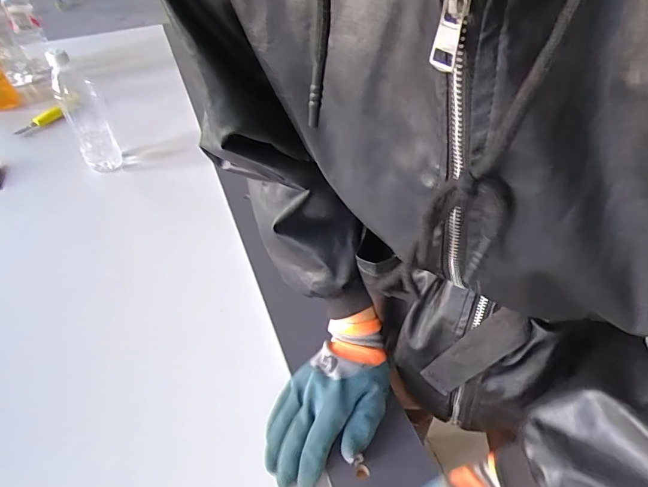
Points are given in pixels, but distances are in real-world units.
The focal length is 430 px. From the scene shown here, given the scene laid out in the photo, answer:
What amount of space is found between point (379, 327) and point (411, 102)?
0.306 meters

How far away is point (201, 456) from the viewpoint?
121.4cm

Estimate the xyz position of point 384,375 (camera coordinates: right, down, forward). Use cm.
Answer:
(6.4, 14.0, 45.2)

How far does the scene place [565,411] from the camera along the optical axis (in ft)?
1.055

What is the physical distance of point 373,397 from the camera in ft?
1.436

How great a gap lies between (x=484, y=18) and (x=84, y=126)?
2.586ft

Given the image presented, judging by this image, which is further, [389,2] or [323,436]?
[323,436]

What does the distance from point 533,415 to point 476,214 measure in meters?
0.216

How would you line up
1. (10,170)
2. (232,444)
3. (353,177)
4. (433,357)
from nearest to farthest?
(353,177), (433,357), (10,170), (232,444)

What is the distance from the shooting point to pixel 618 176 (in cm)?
17.1

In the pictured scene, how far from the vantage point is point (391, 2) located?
19.0cm

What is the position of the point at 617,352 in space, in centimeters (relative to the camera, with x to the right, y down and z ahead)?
(21.8, 8.1, 31.7)

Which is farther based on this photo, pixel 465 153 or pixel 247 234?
pixel 247 234

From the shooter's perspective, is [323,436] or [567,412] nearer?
[567,412]

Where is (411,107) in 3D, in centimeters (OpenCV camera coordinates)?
(4.3, -6.7, 21.1)

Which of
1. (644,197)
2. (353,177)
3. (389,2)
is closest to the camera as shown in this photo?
(644,197)

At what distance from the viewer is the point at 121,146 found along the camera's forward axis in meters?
0.844

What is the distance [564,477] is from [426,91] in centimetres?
27.6

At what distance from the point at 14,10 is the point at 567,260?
140.1 cm

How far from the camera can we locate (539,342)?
35.6 centimetres

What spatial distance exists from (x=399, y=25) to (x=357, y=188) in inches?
4.18

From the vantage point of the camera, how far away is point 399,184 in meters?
0.245

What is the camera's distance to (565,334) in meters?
0.346
